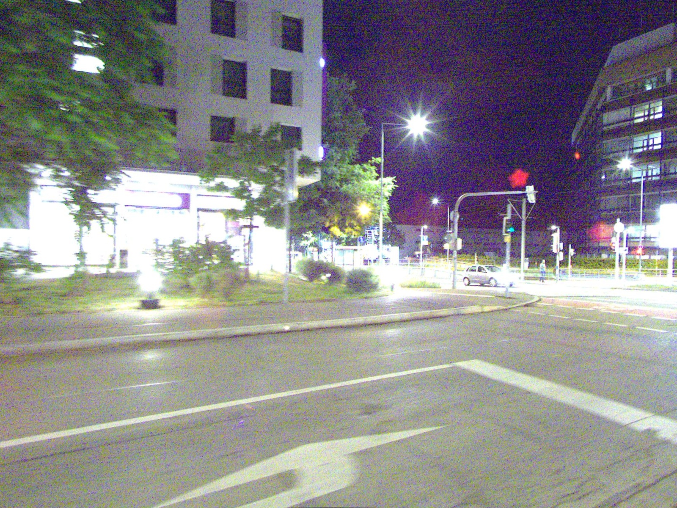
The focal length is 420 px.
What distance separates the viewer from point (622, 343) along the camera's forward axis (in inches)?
289

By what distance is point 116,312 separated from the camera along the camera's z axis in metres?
8.18

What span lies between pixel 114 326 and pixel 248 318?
2348 mm

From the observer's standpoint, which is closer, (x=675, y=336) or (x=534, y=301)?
(x=675, y=336)

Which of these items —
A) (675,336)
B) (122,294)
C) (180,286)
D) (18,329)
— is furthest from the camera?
(180,286)

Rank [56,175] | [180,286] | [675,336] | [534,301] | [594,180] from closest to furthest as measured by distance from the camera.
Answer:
[675,336]
[56,175]
[180,286]
[534,301]
[594,180]

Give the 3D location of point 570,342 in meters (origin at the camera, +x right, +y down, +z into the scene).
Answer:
(4.01, 1.47, 7.25)

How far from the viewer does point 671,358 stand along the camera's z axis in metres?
6.27

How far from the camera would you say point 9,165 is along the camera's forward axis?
861cm

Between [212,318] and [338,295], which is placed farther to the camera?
[338,295]

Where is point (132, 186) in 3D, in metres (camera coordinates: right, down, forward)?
(-9.59, -3.00, 19.34)

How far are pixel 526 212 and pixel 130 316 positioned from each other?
127ft

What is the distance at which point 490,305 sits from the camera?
1221 centimetres

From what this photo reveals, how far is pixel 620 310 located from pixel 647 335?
4.24 meters

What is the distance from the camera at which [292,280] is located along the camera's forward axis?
17.2 meters

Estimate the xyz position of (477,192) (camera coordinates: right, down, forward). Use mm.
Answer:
(7988, -3361, 23977)

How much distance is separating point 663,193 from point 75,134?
215ft

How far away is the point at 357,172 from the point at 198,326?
25.8 metres

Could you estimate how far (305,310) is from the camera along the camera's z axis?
931cm

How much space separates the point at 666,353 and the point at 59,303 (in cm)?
1149

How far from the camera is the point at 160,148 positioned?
9.24 metres

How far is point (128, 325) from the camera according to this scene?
7169mm

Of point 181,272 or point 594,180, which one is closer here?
point 181,272
